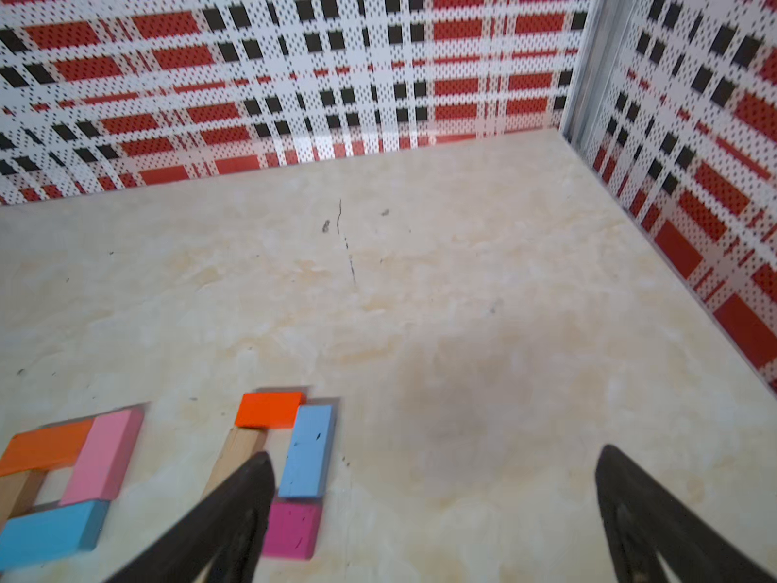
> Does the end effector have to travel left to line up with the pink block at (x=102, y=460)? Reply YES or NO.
YES
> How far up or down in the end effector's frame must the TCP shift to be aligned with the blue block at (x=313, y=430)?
12 cm down
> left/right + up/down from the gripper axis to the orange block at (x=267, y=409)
13 cm to the left and 12 cm down
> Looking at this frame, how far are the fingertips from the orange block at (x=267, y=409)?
~23 cm
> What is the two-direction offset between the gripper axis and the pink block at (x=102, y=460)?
25 cm to the left and 13 cm down
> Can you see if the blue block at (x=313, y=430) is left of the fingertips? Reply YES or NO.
YES
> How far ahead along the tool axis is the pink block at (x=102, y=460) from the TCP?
~10 cm
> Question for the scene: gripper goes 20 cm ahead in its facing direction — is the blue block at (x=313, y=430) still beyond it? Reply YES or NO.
NO
